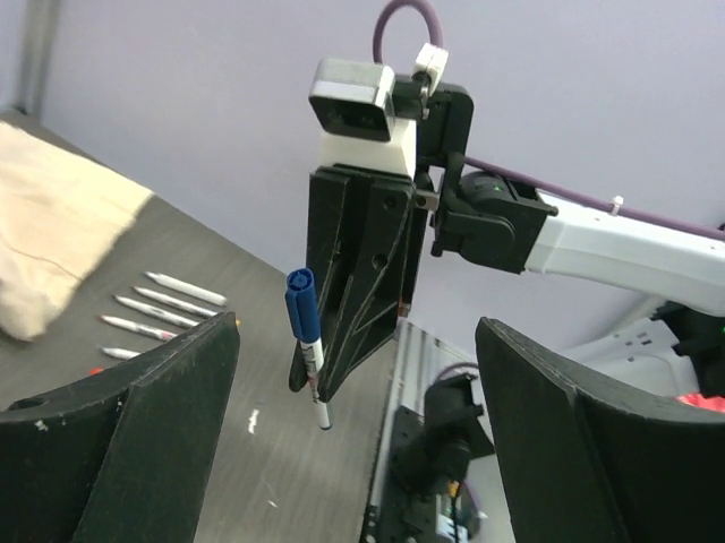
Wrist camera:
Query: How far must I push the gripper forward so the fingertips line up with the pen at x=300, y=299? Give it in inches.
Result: Around 1.2 in
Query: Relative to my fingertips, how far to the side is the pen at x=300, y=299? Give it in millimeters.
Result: Left: 24 mm
